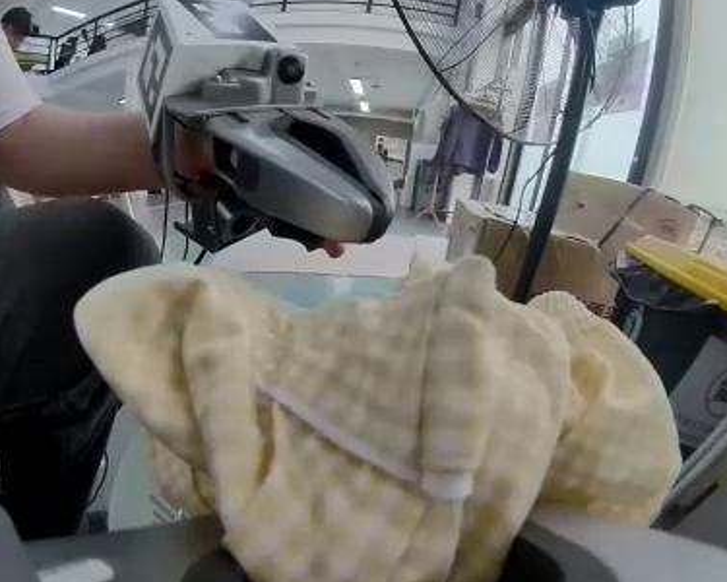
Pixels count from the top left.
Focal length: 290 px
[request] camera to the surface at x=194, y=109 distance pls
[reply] 153 mm
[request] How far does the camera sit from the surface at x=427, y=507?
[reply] 55 mm
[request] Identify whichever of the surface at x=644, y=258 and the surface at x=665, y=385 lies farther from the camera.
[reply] the surface at x=644, y=258
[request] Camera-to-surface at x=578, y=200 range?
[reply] 870 mm
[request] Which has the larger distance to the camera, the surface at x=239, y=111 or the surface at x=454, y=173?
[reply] the surface at x=454, y=173
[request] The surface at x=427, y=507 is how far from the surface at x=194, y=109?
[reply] 215 mm
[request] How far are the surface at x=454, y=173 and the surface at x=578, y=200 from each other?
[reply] 2301 mm
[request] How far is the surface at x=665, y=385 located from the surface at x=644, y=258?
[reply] 231 mm
